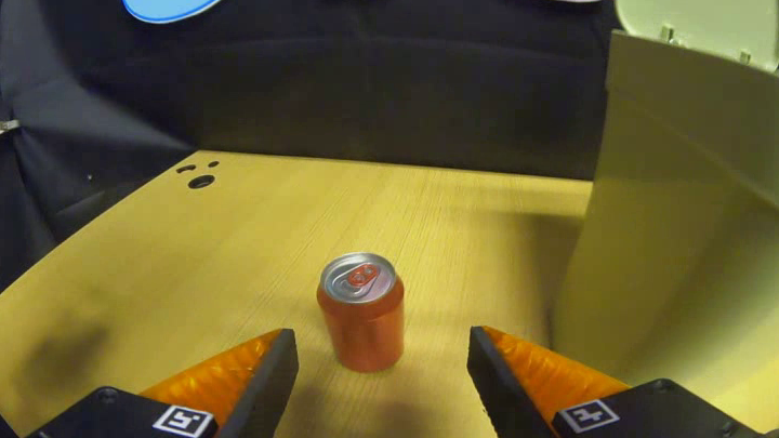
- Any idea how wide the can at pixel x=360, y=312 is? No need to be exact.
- 6 cm
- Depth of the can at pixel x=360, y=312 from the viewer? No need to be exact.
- 22 cm
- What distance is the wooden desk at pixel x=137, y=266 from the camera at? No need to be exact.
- 41 cm
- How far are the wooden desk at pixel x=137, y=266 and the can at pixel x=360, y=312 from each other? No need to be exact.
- 38 cm
